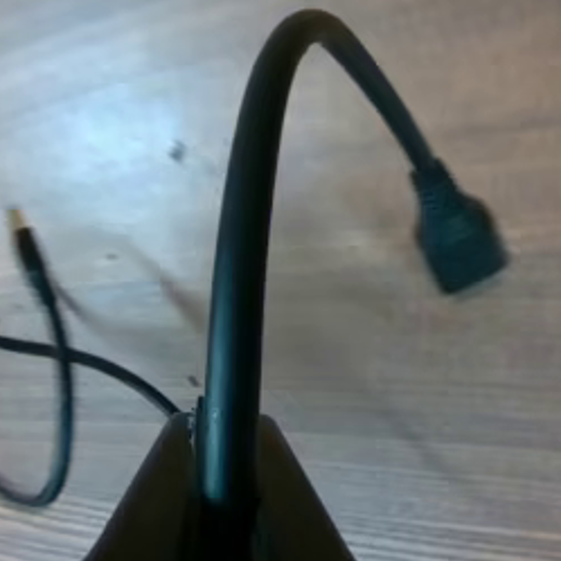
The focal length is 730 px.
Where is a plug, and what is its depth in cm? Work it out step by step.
Position in the image: (460, 239)
Opposite edges: (428, 170), (479, 283)
Apparent size = √((479 − 428)² + (283 − 170)²) = 124 px
Physical size ≈ 5.4 cm
Depth = focal length × physical size / apparent size = 730 × 5.4 / 124 = 31.8 cm
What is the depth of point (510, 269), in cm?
31.2
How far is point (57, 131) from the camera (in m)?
0.441
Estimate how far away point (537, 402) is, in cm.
30.5
